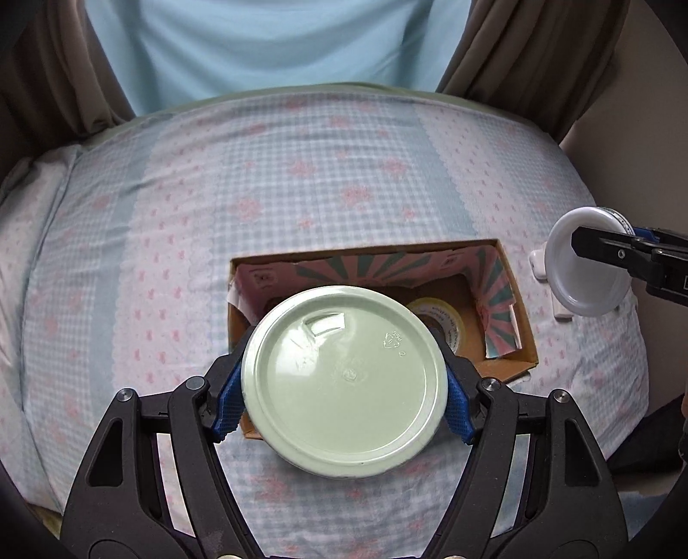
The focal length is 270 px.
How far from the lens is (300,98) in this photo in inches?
20.79

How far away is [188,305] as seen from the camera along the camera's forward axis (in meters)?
0.321

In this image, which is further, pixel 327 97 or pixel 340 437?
pixel 327 97

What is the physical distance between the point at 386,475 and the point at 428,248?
288 millimetres

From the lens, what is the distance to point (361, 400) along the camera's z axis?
8.2cm

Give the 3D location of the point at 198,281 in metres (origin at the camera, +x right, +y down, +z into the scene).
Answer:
(-0.210, 0.023, 0.339)

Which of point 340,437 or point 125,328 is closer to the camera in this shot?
point 340,437

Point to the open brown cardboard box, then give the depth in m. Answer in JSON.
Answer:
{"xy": [523, 331], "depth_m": 0.260}

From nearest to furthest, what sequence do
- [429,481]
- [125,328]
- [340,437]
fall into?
1. [340,437]
2. [429,481]
3. [125,328]

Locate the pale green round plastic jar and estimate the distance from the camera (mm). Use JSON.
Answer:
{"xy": [344, 378], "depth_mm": 87}

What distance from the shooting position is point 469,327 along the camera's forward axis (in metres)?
0.344

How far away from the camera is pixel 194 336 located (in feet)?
0.999

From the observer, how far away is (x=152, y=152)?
437mm

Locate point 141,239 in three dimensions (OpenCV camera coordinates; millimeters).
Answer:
(-351, -45, 356)

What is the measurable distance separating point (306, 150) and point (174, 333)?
1.275 ft

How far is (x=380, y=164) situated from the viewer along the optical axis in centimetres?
46.8

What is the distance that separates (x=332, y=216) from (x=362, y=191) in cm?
7.6

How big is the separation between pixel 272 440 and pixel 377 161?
484mm

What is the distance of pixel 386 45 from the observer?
666 millimetres
